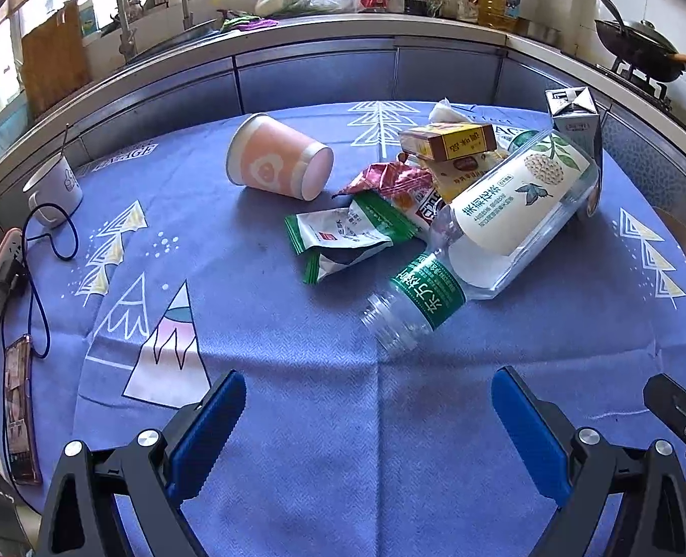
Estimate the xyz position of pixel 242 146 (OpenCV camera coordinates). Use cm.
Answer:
(-8.8, -11.4, 24.1)

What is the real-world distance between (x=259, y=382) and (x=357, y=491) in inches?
3.44

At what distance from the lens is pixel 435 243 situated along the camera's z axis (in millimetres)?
176

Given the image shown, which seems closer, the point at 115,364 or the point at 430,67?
the point at 115,364

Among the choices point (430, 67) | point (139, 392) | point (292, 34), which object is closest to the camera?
point (139, 392)

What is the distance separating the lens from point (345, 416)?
166mm

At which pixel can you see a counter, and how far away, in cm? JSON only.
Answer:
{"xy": [314, 40], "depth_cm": 50.0}

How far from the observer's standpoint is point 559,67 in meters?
0.497

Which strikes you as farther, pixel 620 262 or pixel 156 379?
pixel 620 262

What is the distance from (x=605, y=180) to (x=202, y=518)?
0.532 meters

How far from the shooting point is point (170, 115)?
0.493 m

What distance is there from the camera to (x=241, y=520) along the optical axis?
0.128 m

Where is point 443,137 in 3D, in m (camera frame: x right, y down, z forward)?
(0.074, -0.107, 0.209)

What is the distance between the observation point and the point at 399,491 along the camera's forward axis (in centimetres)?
13.7

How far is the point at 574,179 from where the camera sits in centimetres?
15.1

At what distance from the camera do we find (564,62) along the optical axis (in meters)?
0.473

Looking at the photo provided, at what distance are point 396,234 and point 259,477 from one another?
0.616ft

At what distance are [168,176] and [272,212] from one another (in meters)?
0.186
